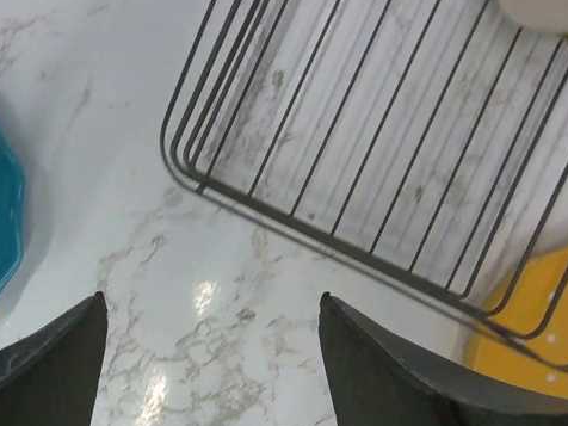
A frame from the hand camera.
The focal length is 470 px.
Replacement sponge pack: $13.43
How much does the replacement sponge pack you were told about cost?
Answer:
The replacement sponge pack costs $13.43.
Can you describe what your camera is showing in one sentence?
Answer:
A dark wire rack stands on a pale marbled surface, with part of a teal object at the left, something yellow at the lower right, and two dark gripper fingers at the bottom.
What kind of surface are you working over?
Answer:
A white, marble-patterned surface
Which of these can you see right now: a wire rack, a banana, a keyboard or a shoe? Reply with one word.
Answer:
Rack
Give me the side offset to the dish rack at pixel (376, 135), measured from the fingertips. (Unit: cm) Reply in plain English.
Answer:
I'd say 11.3 cm to the right.
